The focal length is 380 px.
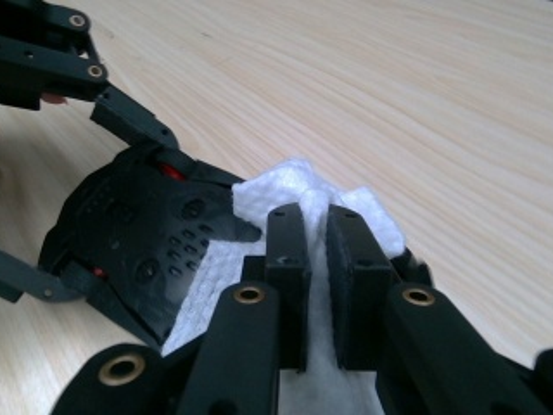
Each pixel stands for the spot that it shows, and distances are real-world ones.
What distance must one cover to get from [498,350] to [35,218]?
21.1 cm

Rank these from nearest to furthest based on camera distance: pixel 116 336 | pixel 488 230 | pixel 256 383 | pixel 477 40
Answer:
pixel 256 383 < pixel 116 336 < pixel 488 230 < pixel 477 40

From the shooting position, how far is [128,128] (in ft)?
0.524

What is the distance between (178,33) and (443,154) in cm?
22.9

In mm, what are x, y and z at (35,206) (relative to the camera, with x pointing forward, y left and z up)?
(188, 122, 0)

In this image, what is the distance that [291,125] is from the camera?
22.6cm

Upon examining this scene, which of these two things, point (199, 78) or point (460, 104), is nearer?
point (460, 104)

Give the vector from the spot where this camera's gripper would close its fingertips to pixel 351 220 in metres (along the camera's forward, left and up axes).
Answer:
(-0.027, -0.009, 0.003)

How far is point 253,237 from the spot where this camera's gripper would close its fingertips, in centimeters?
1.7

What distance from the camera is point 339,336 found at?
78 mm

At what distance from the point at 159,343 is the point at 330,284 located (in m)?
0.055

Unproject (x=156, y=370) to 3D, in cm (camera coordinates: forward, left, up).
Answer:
(5.4, 1.7, -2.3)

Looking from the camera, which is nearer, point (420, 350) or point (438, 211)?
point (420, 350)

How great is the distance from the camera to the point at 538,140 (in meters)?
0.212

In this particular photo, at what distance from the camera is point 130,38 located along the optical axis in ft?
0.993

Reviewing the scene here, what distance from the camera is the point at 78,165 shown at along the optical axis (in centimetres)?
20.8

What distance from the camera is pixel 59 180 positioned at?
0.200 metres

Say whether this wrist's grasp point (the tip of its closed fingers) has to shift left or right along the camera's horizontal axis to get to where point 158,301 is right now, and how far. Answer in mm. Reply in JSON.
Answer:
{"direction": "left", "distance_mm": 44}

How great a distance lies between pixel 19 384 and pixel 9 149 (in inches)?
5.64

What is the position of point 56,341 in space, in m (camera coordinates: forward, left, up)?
(0.144, 0.085, -0.052)

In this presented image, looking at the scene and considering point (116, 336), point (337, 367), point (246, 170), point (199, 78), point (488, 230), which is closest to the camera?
point (337, 367)

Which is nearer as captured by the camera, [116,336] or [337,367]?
[337,367]

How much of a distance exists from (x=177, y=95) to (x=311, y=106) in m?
0.090

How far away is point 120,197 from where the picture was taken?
14.9 centimetres

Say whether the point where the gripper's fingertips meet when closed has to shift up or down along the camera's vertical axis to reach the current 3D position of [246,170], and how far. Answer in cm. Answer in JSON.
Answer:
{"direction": "up", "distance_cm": 2.6}

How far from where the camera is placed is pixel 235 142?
8.52 inches

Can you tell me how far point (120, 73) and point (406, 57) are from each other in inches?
8.20
